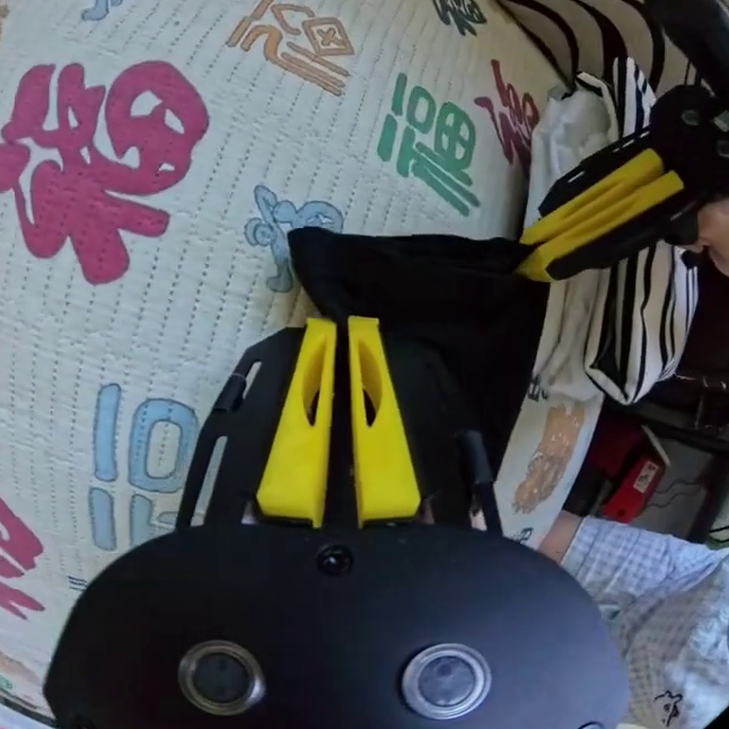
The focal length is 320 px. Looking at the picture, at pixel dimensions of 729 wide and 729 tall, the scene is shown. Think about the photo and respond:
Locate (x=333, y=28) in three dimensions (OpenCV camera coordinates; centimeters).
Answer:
(-2.1, -27.3, 16.3)

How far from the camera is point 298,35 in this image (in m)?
0.153

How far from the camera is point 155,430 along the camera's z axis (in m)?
0.192

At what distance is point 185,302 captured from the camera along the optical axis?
0.593 feet

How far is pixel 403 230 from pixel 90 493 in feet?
1.085

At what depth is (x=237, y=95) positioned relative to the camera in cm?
15.2

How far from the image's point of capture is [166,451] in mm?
200

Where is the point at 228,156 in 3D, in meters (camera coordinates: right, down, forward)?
(-0.089, -0.134, 0.165)

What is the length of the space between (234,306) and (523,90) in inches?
17.54

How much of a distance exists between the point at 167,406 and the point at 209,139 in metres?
0.183

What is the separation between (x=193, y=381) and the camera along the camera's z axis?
7.78 inches

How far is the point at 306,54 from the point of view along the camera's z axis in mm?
162

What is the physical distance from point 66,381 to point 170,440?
8.4 centimetres

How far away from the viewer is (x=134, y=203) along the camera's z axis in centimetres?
14.4

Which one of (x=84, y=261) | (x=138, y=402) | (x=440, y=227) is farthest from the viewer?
(x=440, y=227)

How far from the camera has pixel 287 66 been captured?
16.0 centimetres

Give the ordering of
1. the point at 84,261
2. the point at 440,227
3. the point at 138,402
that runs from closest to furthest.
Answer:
1. the point at 84,261
2. the point at 138,402
3. the point at 440,227

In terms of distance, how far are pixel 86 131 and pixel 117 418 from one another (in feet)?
0.628

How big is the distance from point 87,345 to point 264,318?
0.404 feet

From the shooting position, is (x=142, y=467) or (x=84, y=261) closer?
(x=84, y=261)

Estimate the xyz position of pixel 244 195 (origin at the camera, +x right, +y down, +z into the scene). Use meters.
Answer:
(-0.080, -0.110, 0.179)

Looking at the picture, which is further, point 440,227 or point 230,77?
point 440,227

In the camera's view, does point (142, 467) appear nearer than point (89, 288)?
No
